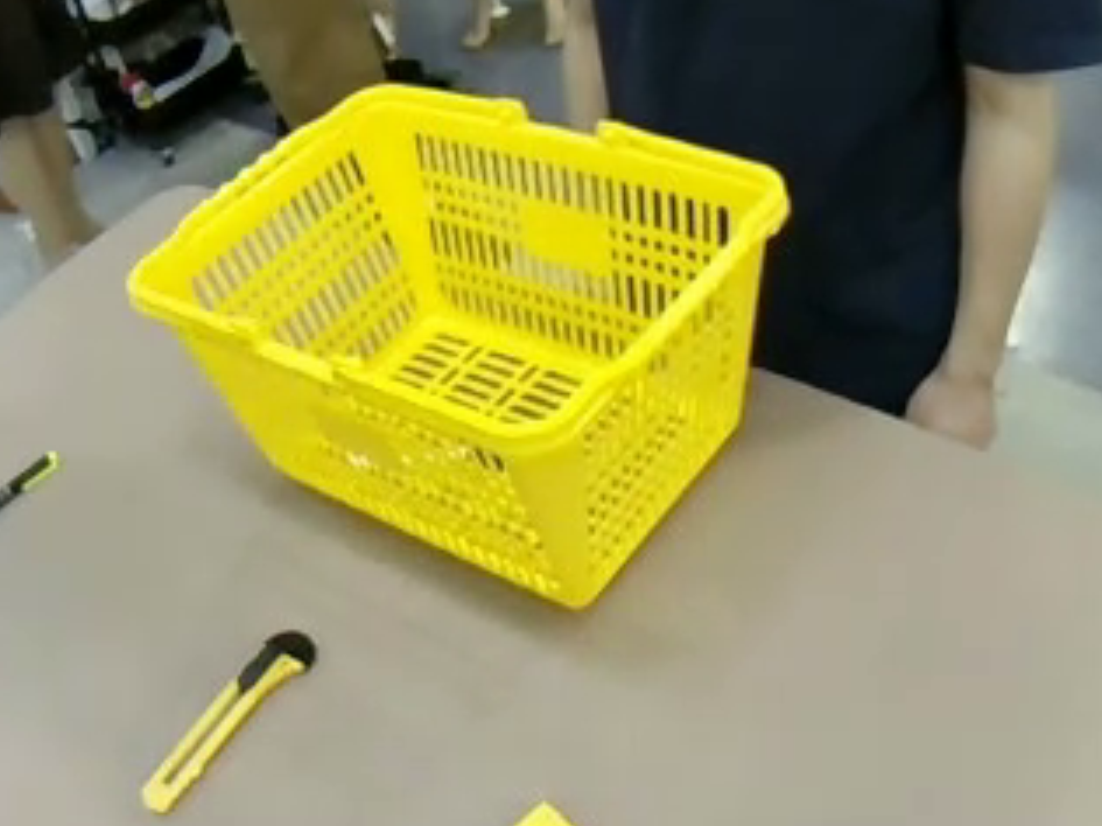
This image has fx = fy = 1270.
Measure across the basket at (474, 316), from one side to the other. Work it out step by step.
True span ~ 27.8 cm
Edge pixels: (360, 510), (540, 127)
Apparent span = sqrt((540 - 360)**2 + (510 - 127)**2) = 423 px
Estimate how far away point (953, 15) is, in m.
0.81
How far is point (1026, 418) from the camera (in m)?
2.09
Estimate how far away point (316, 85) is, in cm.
224.0
